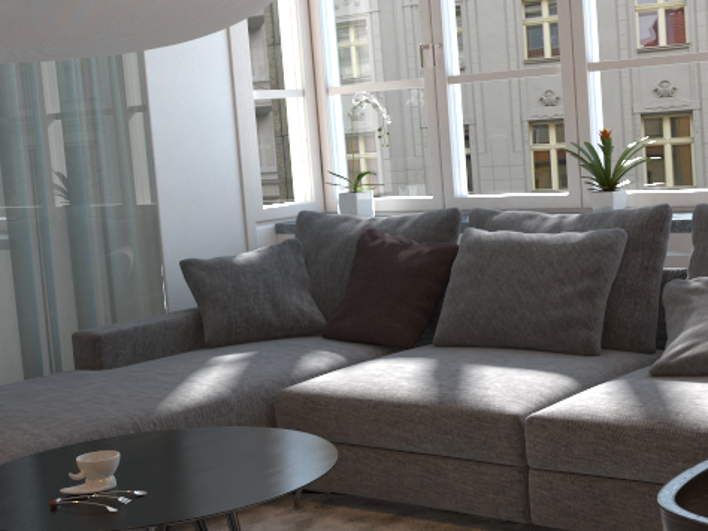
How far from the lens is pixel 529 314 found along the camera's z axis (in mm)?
4268

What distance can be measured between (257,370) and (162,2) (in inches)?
63.6

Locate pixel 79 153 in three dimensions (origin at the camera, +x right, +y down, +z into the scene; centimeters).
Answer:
(-102, -42, 507)

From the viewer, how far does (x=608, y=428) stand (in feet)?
11.0

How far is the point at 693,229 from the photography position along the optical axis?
415 cm

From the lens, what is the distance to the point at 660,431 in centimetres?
327

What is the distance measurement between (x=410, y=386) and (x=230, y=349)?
107 centimetres

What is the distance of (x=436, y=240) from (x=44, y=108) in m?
1.51

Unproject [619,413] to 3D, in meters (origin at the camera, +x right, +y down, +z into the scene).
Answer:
(0.69, 0.39, 3.40)

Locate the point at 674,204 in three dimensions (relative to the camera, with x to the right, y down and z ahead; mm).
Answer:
(1192, -228, 4834)

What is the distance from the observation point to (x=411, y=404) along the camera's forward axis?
12.5 ft

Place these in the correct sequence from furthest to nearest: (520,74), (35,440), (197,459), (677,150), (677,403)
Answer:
(677,150) → (520,74) → (35,440) → (677,403) → (197,459)

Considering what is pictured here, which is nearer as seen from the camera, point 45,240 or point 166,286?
point 45,240

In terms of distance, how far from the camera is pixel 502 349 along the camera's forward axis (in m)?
4.35

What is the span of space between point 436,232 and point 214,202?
115cm

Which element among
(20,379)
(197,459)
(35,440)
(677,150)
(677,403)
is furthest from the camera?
(677,150)

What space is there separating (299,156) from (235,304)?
3827cm

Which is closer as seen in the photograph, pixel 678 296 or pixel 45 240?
pixel 678 296

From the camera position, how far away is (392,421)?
3851 millimetres

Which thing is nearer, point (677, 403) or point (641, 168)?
point (677, 403)

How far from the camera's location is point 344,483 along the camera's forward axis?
402 cm

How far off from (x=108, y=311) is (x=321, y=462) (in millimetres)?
2401

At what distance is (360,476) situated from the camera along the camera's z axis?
13.0ft
